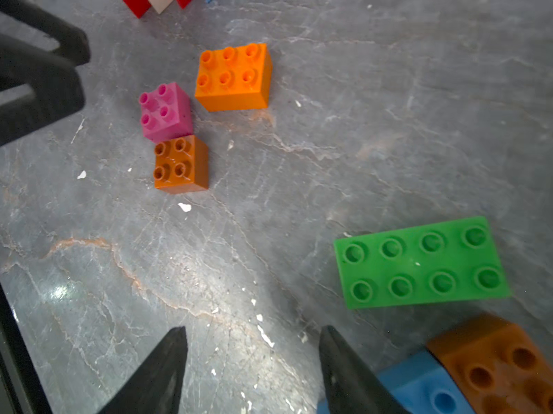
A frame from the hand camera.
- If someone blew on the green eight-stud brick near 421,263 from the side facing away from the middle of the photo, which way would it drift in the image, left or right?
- Left.
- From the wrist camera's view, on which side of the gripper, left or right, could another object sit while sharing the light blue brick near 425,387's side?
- Right.
